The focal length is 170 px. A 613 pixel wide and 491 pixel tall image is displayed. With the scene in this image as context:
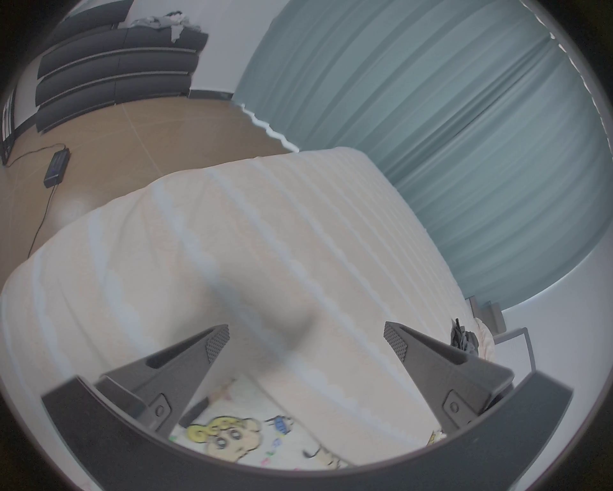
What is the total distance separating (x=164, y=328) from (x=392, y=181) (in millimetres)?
1274

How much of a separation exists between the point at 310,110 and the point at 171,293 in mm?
1416

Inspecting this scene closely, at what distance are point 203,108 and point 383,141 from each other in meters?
1.383

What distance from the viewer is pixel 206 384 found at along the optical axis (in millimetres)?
84

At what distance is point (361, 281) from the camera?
0.236 m

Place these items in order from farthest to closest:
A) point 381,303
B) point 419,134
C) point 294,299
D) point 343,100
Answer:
point 343,100, point 419,134, point 381,303, point 294,299

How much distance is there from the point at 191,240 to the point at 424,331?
431 millimetres

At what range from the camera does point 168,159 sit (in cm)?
58.8

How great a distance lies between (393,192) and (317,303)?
2.505ft

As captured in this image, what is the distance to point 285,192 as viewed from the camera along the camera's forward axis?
0.789ft

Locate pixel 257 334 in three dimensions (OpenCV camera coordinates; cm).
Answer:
(-4.0, 7.4, 12.4)

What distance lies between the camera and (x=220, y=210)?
16.2 centimetres

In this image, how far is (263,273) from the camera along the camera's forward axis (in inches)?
6.15

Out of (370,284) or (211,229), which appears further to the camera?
(370,284)

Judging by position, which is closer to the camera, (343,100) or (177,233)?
(177,233)

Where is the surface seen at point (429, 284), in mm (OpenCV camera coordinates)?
(384, 120, 430)

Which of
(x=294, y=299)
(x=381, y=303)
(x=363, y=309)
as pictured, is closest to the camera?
(x=294, y=299)

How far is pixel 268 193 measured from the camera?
8.61 inches

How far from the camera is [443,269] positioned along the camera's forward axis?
26.66 inches

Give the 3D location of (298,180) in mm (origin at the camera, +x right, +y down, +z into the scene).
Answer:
(-12, -113, 279)

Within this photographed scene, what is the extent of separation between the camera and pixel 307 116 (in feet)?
3.530

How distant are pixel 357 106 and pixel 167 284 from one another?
1.314 meters

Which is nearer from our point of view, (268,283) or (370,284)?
(268,283)
